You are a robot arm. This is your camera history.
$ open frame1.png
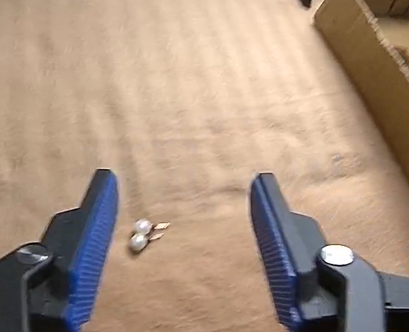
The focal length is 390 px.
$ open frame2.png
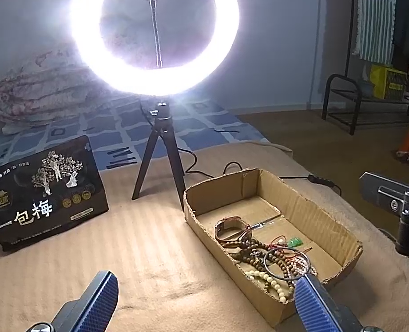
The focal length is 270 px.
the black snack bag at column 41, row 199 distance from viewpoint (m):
0.423
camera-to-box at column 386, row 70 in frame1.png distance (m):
0.269
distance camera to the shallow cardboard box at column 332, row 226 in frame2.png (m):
0.386
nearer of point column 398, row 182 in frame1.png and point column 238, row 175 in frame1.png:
point column 238, row 175 in frame1.png
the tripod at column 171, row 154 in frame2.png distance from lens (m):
0.498
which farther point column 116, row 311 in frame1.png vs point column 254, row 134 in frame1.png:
point column 254, row 134 in frame1.png
